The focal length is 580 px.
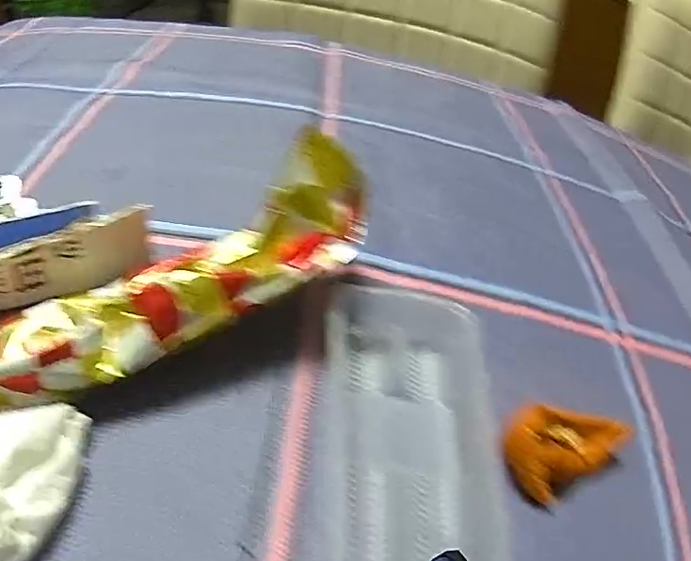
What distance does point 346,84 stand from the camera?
1.457 feet

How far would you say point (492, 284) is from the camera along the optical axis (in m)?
0.27

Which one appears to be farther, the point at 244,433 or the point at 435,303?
the point at 435,303

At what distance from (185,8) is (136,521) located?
12.999 feet

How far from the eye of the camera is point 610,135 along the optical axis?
0.54 meters

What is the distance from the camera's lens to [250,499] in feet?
0.51

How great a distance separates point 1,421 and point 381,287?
0.524ft

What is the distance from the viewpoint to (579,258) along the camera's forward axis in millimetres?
314

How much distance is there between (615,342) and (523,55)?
1.712 ft

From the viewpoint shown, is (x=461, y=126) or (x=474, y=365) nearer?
(x=474, y=365)

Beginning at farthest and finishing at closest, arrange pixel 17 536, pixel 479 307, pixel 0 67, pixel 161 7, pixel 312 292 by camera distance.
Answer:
pixel 161 7 > pixel 0 67 > pixel 479 307 > pixel 312 292 > pixel 17 536

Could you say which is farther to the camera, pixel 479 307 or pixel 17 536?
pixel 479 307

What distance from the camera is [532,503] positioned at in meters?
0.18

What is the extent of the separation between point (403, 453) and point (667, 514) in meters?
0.12

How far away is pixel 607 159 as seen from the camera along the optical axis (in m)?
0.47

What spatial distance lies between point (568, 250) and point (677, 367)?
8.9cm

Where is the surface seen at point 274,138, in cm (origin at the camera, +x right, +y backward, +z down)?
(-3.8, -33.8, -8.5)

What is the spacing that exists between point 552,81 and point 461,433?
65.1cm

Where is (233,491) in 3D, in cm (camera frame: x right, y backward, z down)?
(-3.1, -15.5, 6.0)

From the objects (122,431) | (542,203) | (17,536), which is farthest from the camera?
(542,203)

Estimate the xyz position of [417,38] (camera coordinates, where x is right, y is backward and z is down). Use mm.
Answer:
(103, -670, -297)

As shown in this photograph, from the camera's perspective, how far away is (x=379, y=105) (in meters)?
0.42

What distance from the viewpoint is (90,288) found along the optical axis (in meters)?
0.20
